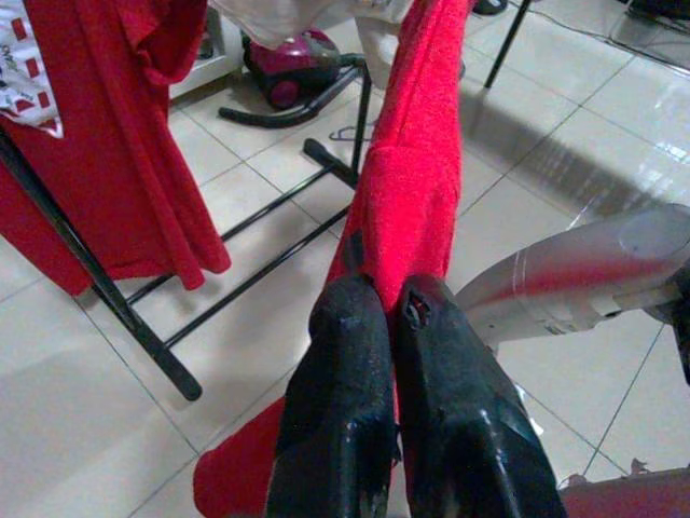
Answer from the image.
Which is more close to camera, point <151, 300> or point <565, 195>?
(a) point <151, 300>
(b) point <565, 195>
Answer:
a
Which is more close to camera, point <292, 186> or point <214, 253>?
(a) point <292, 186>
(b) point <214, 253>
Answer:
b
Which is more close to camera, point <188, 66> or point <166, 154>?
(a) point <188, 66>
(b) point <166, 154>
Answer:
a
Is point <76, 96> more distant from the camera than 70 centimeters?
(a) No
(b) Yes
Answer:
a
Based on this photo, what's the distance between point <151, 300> and point <166, 154>?
(a) 46.9 centimeters
(b) 10.4 centimeters
(c) 99.5 centimeters
(d) 22.1 centimeters
Answer:
a
Point <292, 186> is how far from point <214, 253>?
(a) 75.7 centimeters
(b) 46.6 centimeters
Answer:
b
